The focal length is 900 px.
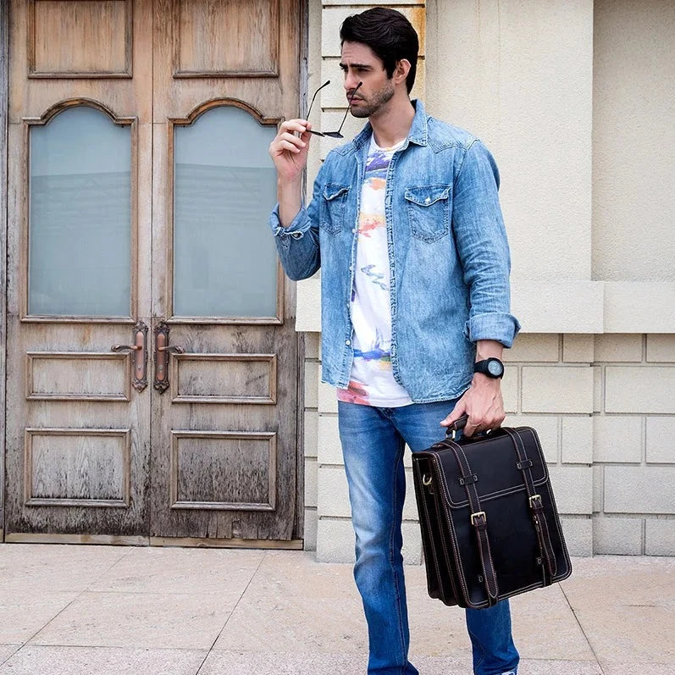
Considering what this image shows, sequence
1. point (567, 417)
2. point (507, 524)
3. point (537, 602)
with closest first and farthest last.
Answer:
point (507, 524) < point (537, 602) < point (567, 417)

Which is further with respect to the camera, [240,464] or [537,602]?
[240,464]

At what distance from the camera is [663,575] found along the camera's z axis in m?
4.43

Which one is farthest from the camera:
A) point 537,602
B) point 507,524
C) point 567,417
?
point 567,417

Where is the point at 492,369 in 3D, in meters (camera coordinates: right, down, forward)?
(0.42, 0.09, 2.44)

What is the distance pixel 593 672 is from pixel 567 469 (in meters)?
1.60

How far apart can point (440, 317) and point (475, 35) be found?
8.43ft

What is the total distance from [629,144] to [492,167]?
2512 mm

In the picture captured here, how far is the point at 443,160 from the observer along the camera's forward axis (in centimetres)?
256

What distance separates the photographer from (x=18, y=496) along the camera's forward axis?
5031mm

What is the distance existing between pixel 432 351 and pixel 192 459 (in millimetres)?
2703

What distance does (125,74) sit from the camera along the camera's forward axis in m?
4.91

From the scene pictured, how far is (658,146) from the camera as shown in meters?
4.79

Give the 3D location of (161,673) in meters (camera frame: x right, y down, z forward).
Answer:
(-0.62, 1.18, 3.16)

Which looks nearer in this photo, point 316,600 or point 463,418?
point 463,418

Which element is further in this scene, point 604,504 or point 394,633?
point 604,504

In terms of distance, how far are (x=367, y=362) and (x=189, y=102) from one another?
2.80 meters

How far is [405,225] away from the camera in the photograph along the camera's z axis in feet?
8.38

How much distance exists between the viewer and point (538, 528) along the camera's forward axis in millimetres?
2424

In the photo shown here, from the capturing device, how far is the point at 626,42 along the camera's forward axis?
4.79 metres

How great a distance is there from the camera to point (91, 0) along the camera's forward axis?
492cm

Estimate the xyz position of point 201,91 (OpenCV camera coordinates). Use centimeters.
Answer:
(-74, -134, 491)

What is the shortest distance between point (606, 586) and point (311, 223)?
2.48 m
